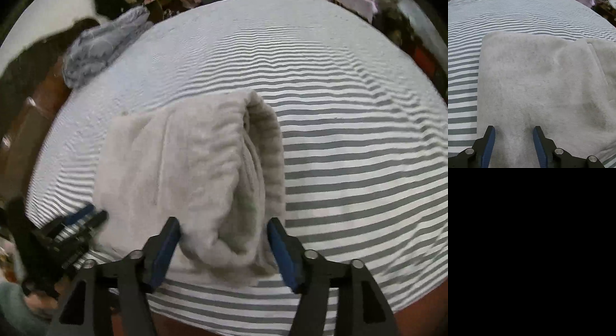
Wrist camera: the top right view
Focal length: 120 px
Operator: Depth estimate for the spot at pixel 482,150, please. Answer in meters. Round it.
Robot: Around 0.07 m.
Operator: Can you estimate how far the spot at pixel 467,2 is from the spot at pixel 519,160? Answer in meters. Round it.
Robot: Roughly 0.86 m.
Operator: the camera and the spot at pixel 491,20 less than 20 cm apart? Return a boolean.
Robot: false
